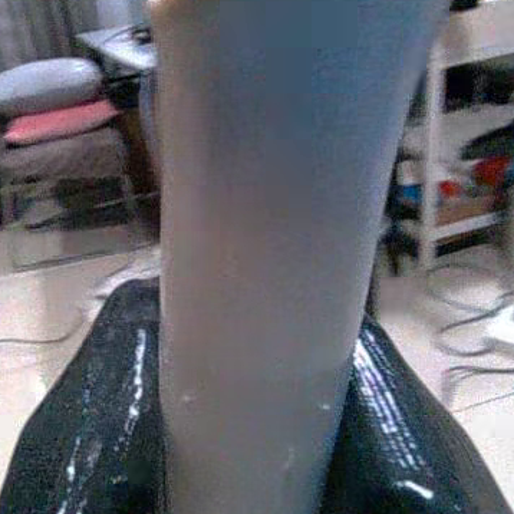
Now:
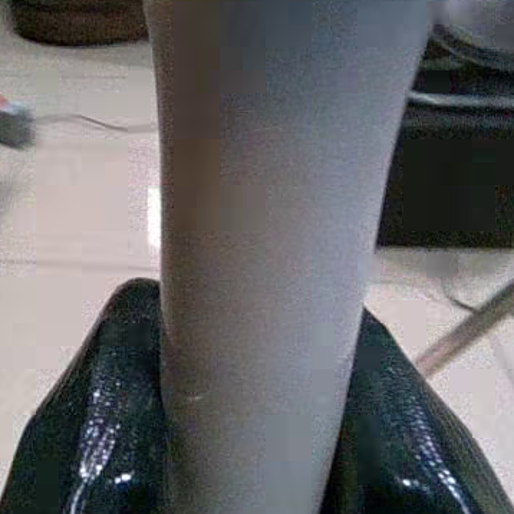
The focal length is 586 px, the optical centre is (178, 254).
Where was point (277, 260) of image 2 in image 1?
moved
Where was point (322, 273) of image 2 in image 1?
moved
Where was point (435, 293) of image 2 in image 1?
hidden
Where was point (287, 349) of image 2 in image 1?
moved
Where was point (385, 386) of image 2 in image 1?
on the gripper
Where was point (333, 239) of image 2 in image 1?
moved
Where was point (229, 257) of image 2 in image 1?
moved
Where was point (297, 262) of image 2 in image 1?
moved
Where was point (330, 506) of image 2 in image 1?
on the gripper
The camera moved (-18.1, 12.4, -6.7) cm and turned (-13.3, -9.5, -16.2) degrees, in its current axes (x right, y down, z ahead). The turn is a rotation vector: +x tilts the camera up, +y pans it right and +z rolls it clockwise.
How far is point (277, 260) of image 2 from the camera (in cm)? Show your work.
Match in image 1: it moved, so can't triangulate
Depth by eye ≈ 5.3 cm
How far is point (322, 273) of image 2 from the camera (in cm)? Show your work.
Match in image 1: it moved, so can't triangulate
Depth by eye ≈ 5.4 cm
